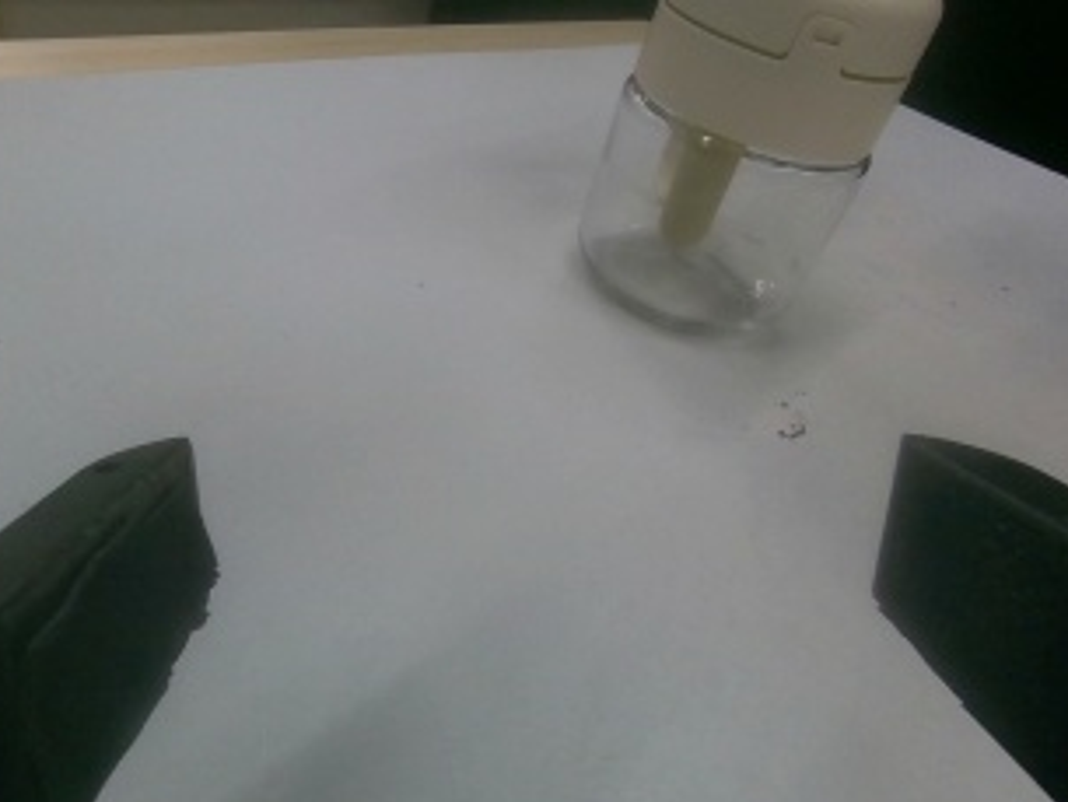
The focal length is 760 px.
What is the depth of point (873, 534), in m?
0.218
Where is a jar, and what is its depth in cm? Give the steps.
Pixel: (730, 194)
Edge pixels: (626, 79), (857, 189)
Span in pixels = √((857 - 626)² + (189 - 79)²) = 256 px
True span ≈ 8.2 cm
Depth = focal length · true span / span in pixels = 760 · 8.2 / 256 = 24.3 cm
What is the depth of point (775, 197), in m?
0.234
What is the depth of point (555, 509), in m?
0.201
